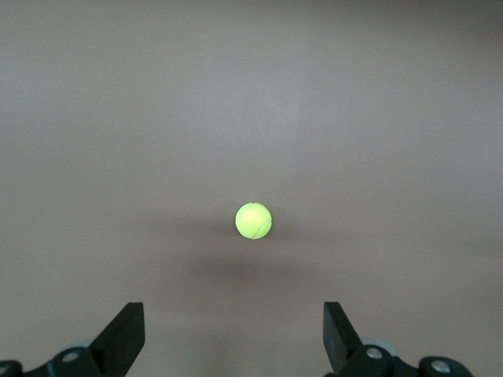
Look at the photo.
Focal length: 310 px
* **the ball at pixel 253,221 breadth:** 66 mm
